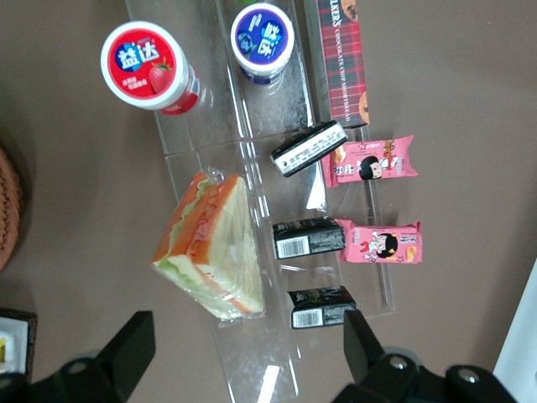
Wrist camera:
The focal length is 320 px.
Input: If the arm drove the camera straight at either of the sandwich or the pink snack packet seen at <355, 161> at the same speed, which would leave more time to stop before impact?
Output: the pink snack packet
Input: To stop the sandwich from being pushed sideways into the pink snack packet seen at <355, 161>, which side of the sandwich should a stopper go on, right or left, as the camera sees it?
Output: right
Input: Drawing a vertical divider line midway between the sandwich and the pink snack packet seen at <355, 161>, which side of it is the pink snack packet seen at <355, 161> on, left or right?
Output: right
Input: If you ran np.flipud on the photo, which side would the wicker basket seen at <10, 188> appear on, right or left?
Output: left
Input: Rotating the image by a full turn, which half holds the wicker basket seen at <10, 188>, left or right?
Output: left
